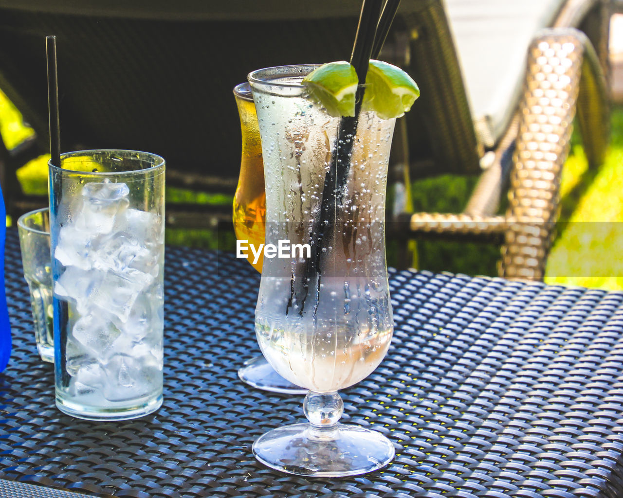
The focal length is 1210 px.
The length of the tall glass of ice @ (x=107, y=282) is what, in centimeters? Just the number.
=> 15.0
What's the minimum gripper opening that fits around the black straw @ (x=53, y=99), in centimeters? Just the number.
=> 0.5
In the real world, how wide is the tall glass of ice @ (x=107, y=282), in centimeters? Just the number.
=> 6.0
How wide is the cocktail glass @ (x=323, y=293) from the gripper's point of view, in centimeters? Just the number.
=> 6.6
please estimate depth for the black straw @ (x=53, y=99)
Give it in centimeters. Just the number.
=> 66.7
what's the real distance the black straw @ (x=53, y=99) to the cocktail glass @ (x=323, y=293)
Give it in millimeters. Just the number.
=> 185
